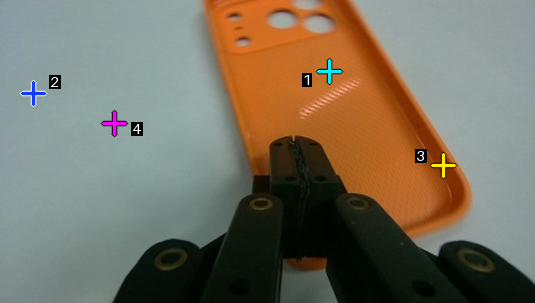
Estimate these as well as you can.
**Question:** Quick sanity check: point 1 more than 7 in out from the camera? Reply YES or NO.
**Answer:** NO

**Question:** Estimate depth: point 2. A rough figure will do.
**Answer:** approx. 6 in

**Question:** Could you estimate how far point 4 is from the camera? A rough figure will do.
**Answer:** approx. 5 in

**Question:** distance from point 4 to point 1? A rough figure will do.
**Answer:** approx. 4 in

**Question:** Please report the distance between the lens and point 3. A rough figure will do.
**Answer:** approx. 4 in

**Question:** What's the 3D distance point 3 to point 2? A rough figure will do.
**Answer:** approx. 8 in

